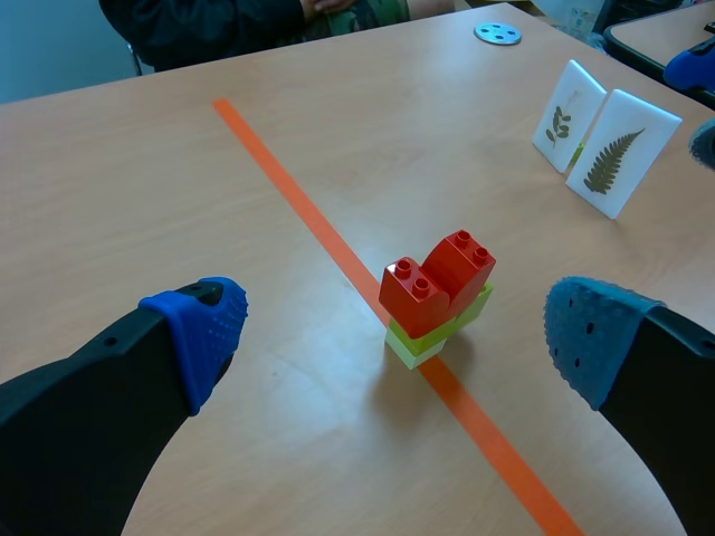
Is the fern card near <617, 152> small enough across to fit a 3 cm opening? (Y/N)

N

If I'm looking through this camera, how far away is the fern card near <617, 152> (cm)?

41.0 cm

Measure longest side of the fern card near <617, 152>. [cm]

10.0 cm

